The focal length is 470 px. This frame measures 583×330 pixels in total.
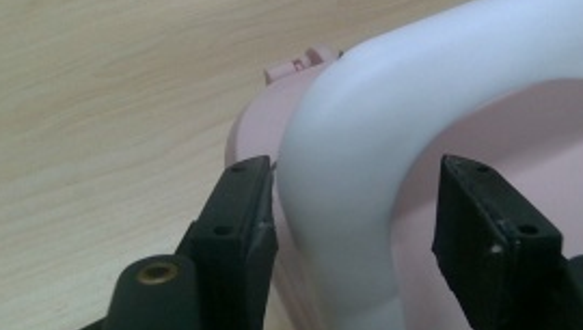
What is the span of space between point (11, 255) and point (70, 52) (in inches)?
4.86

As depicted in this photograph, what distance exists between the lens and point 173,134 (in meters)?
0.28

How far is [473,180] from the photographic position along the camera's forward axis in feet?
0.30

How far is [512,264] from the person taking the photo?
0.07 meters

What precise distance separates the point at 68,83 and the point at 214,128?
91mm

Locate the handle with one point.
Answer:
(361, 175)

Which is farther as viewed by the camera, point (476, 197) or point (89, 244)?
point (89, 244)

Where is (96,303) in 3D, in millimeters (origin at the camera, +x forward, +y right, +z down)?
(251, -103, 73)

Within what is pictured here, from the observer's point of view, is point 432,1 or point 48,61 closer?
point 48,61

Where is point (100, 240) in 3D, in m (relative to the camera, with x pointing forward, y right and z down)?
(0.260, -0.104, 0.041)

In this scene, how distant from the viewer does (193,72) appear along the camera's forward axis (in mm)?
296

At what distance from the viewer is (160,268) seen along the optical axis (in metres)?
0.07

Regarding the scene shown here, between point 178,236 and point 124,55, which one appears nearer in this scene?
point 178,236

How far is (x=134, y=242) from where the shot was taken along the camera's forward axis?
26.2 cm

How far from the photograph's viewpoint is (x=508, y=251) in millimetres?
72

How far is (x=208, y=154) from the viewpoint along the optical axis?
0.28m

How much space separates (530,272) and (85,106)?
0.881ft

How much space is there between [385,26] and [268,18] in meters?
0.08
